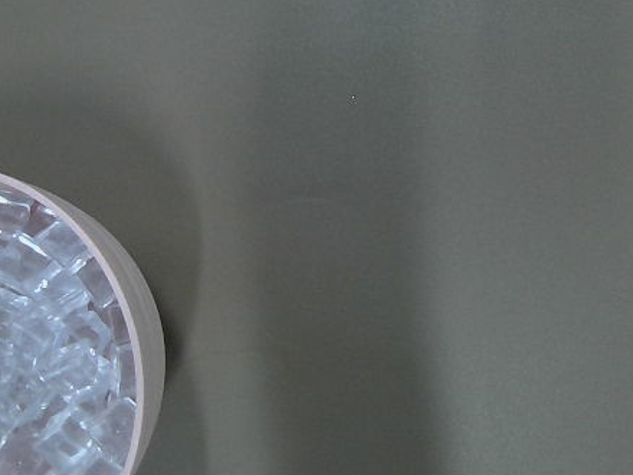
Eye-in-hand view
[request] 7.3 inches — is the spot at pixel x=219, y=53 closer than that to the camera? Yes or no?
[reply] No.
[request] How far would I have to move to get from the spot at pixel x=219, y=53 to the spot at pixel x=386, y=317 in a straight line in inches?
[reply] 6.9 inches.
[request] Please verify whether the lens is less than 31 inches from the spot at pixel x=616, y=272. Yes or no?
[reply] Yes.
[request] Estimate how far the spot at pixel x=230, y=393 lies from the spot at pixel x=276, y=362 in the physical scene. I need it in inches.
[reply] 1.3 inches.
